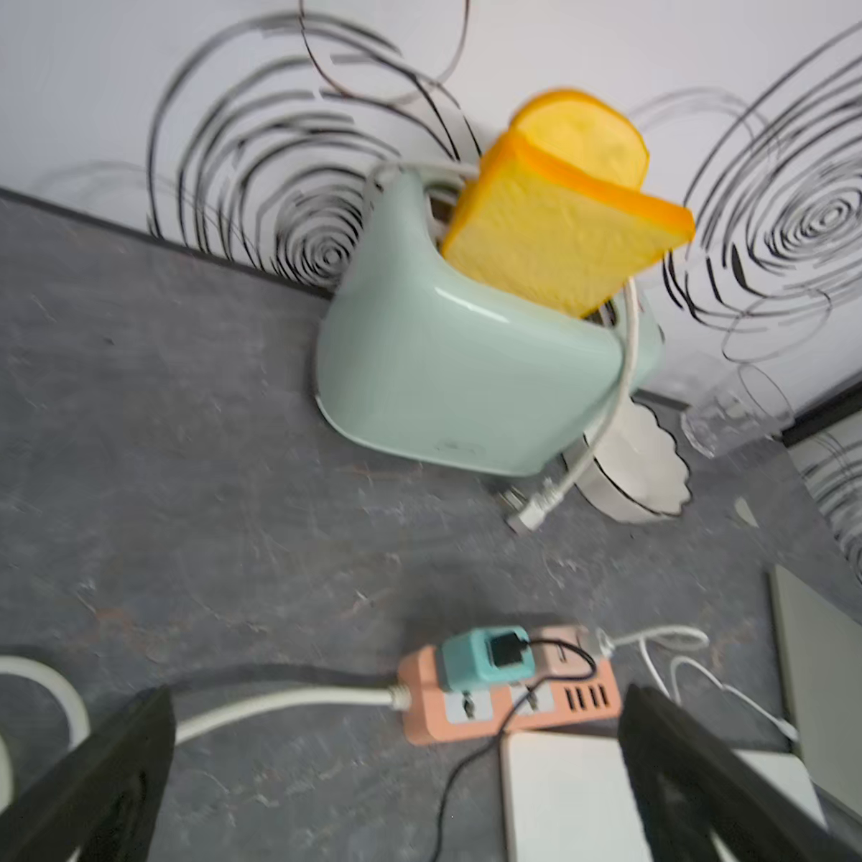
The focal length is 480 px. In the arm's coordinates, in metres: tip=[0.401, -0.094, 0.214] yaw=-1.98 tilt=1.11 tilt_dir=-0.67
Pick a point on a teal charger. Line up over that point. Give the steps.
Teal charger: pixel (482, 659)
Spot straight below the gripper: (207, 748)
Gap right in the image ≈ 0.122 m
Gap up in the image ≈ 0.038 m
Image right, in the arm's axes = (cos(yaw), sin(yaw)) = (cos(-1.98), sin(-1.98)) = (-0.398, -0.917)
Image up, in the arm's axes = (-sin(yaw), cos(yaw)) = (0.917, -0.398)
Move = gap right × image right + gap up × image up = 0.122 × (-0.398, -0.917) + 0.038 × (0.917, -0.398) = (-0.014, -0.127) m
New position = tip + move = (0.401, -0.094) + (-0.014, -0.127) = (0.387, -0.221) m
Length of the move = √((-0.014)² + (-0.127)²) = 0.128 m
Already lined up (within 0.02 m)? 0.128 ≥ 0.02, so no
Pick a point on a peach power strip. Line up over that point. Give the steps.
Peach power strip: pixel (449, 716)
Spot straight below the gripper: (207, 748)
Gap right in the image ≈ 0.129 m
Gap up in the image ≈ 0.016 m
Image right, in the arm's axes = (cos(yaw), sin(yaw)) = (cos(-1.98), sin(-1.98)) = (-0.398, -0.917)
Image up, in the arm's axes = (-sin(yaw), cos(yaw)) = (0.917, -0.398)
Move = gap right × image right + gap up × image up = 0.129 × (-0.398, -0.917) + 0.016 × (0.917, -0.398) = (-0.037, -0.125) m
New position = tip + move = (0.401, -0.094) + (-0.037, -0.125) = (0.364, -0.219) m
Length of the move = √((-0.037)² + (-0.125)²) = 0.130 m
Already lined up (within 0.02 m)? 0.130 ≥ 0.02, so no
